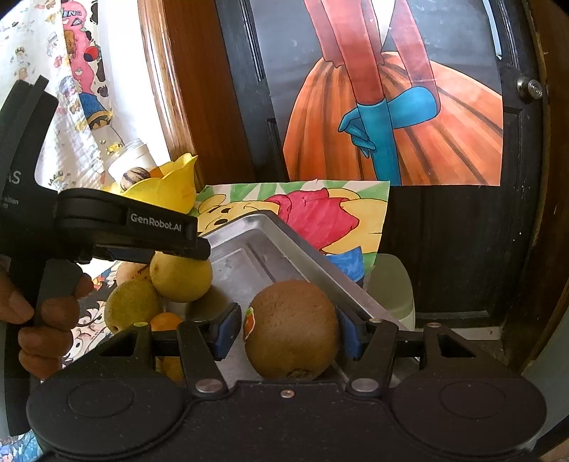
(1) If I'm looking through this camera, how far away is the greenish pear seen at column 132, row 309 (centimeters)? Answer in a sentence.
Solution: Relative to the camera, the greenish pear seen at column 132, row 309 sits at a depth of 18.5 centimeters.
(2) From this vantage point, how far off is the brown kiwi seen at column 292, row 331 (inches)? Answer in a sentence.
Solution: Relative to the camera, the brown kiwi seen at column 292, row 331 sits at a depth of 4.3 inches.
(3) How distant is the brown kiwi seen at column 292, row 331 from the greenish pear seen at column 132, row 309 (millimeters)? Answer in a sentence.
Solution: The distance of the greenish pear seen at column 132, row 309 from the brown kiwi seen at column 292, row 331 is about 150 millimeters.
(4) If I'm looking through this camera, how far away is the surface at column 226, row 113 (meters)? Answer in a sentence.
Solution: Along the camera's viewing axis, the surface at column 226, row 113 is 0.616 meters out.
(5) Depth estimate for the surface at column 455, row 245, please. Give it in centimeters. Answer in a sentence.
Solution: Relative to the camera, the surface at column 455, row 245 sits at a depth of 66.7 centimeters.
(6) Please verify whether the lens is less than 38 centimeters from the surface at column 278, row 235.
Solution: yes
